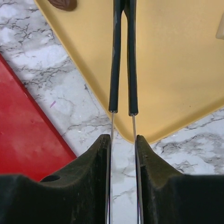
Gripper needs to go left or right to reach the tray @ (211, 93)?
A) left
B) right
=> B
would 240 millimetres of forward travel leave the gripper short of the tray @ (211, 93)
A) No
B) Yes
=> A
